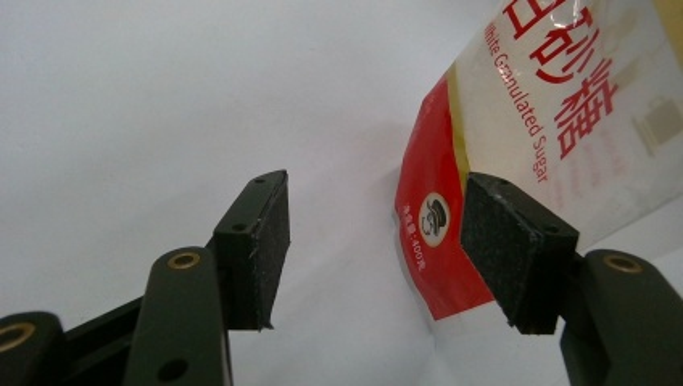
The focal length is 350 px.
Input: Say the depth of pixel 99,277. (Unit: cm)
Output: 14.1 cm
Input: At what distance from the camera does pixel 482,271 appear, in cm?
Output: 9.2 cm
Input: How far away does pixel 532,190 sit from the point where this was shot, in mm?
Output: 106 mm
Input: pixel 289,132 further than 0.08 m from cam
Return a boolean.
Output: true
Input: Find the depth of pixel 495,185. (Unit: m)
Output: 0.092 m
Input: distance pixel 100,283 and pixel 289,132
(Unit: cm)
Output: 11.4 cm
